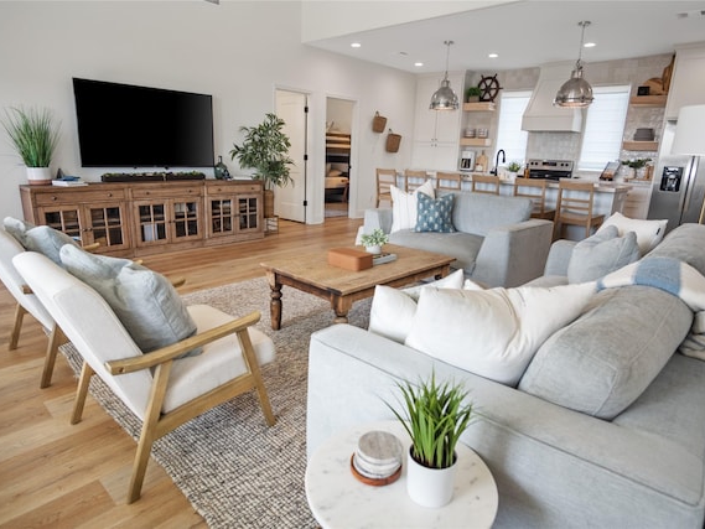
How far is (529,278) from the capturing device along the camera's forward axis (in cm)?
388

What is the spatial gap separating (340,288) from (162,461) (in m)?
1.22

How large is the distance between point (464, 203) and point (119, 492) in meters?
3.56

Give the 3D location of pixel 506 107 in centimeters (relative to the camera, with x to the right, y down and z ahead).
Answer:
(281, -288, 799)

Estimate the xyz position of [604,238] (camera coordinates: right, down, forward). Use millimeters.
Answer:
(1455, -151, 2526)

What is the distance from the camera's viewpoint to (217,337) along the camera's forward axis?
165 cm

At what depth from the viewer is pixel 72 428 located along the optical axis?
6.50 feet

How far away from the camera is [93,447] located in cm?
186

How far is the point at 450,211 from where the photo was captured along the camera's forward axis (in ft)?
13.7

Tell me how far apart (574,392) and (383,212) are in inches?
137

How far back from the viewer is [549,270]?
3.13 metres

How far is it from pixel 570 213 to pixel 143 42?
5.23 meters

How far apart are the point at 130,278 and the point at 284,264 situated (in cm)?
143

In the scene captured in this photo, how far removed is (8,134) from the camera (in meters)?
4.19

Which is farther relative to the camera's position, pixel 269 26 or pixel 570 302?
pixel 269 26

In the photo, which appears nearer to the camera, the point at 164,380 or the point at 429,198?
the point at 164,380

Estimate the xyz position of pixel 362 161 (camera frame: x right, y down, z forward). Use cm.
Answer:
(18, -188, 794)

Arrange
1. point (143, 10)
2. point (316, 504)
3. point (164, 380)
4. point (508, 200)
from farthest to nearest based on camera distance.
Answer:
point (143, 10) > point (508, 200) > point (164, 380) > point (316, 504)

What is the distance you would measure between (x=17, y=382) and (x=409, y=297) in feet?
7.36

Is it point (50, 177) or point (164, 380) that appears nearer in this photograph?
point (164, 380)

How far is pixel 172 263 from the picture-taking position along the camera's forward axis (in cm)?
468

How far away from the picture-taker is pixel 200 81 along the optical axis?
546 cm

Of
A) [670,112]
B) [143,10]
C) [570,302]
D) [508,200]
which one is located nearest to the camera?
[570,302]
